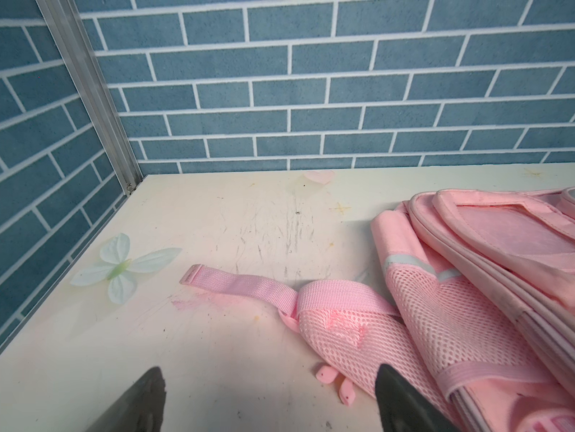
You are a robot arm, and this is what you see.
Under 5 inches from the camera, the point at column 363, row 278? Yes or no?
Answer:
no
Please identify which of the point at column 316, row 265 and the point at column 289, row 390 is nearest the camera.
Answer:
point at column 289, row 390
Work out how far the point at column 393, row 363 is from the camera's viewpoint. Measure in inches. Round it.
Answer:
7
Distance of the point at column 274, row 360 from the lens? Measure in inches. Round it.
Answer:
7
